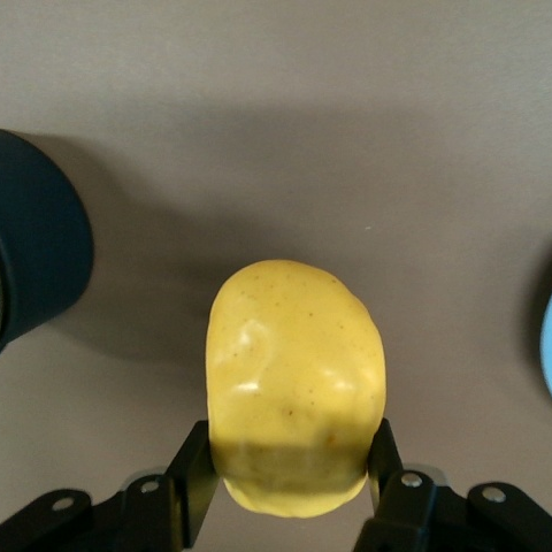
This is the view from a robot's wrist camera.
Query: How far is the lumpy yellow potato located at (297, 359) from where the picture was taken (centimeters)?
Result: 13.7 centimeters.
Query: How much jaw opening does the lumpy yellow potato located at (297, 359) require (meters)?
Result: 0.058 meters.
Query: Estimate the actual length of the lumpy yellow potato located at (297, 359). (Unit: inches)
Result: 3.4 inches.
